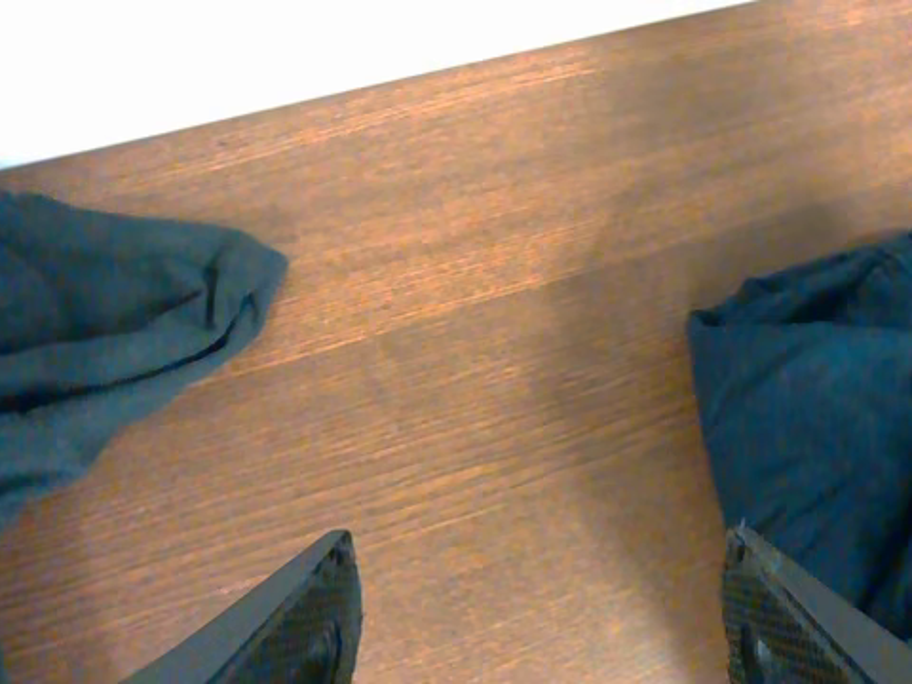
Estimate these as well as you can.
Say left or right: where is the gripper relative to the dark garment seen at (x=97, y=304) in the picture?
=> right
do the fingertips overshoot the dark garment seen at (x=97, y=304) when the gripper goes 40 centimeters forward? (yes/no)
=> Yes
